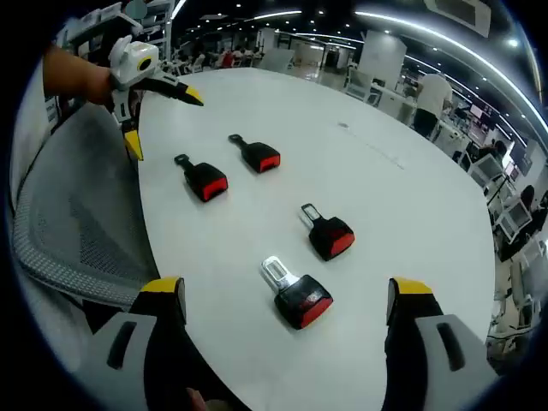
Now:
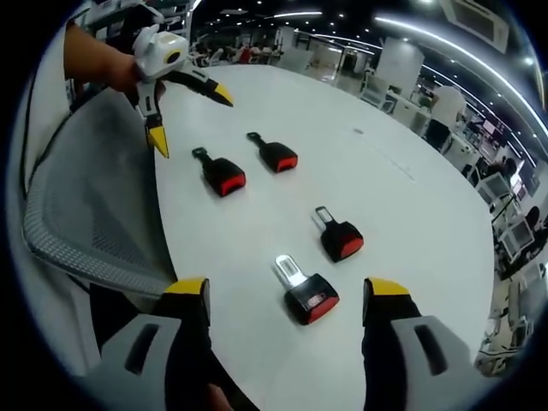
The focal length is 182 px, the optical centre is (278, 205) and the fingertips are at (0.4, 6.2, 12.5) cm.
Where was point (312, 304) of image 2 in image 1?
[305, 307]
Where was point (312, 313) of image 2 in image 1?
[304, 316]
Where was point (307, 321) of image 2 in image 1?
[300, 325]
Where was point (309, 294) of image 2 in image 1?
[300, 296]
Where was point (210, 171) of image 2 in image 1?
[192, 177]
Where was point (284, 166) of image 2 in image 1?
[267, 166]
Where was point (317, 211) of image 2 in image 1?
[303, 208]
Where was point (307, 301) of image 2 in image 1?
[299, 304]
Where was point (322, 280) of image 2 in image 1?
[313, 281]
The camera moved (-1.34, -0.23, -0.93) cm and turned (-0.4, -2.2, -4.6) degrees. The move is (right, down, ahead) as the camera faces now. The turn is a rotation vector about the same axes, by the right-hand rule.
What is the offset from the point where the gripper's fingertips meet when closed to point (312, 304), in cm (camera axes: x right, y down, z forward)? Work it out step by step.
Match in image 1: (305, 307)
Lens distortion: too large to triangulate
Estimated depth ≈ 17.3 cm
Right of the camera ≈ 3.7 cm
Down from the camera ≈ 10.6 cm
Offset = (right, down, depth) − fingertips = (3.7, 10.6, 17.3) − (0.4, 6.2, 12.5) = (3.3, 4.4, 4.8) cm
If I closed now, would that point be between the fingertips? no
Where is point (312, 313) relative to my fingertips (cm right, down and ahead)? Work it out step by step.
Match in image 1: (304, 316)
Lens distortion: too large to triangulate
Estimated depth ≈ 16.7 cm
Right of the camera ≈ 3.6 cm
Down from the camera ≈ 11.5 cm
Offset = (right, down, depth) − fingertips = (3.6, 11.5, 16.7) − (0.4, 6.2, 12.5) = (3.2, 5.3, 4.2) cm
If I closed now, would that point be between the fingertips? no
